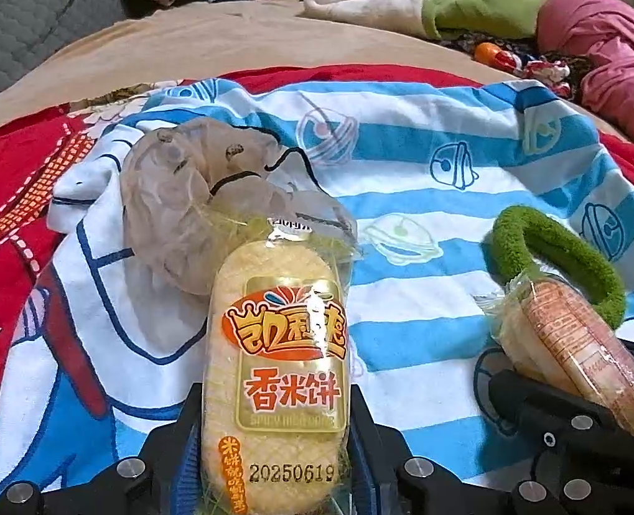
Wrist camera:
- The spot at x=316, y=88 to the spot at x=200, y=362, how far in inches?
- 6.7 inches
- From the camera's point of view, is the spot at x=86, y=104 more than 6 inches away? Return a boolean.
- true
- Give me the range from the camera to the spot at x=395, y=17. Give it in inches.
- The depth is 27.7 inches.
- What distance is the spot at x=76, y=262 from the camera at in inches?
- I'd say 4.1 inches.
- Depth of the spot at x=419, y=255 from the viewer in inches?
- I'd estimate 7.2 inches.
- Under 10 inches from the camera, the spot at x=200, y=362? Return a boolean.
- true
